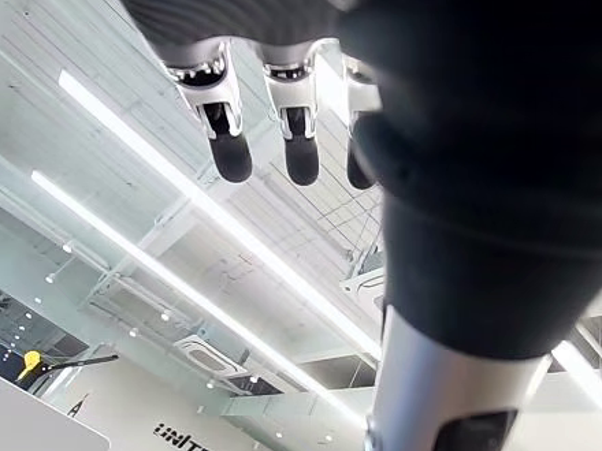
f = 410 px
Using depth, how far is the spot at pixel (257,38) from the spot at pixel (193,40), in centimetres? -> It comes to 1.2 centimetres.
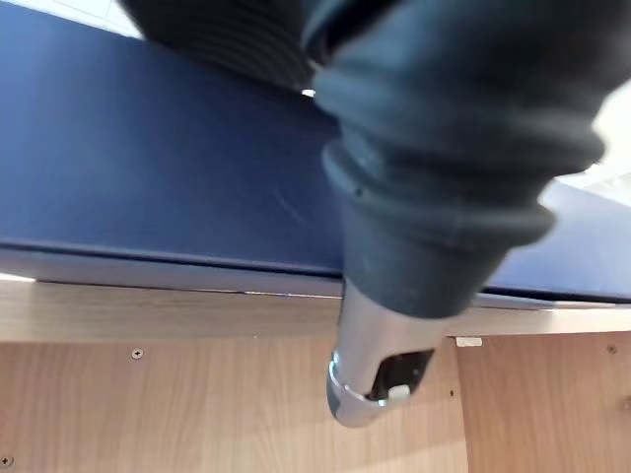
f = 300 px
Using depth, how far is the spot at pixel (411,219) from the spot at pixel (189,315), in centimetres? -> It comes to 6.1 centimetres.
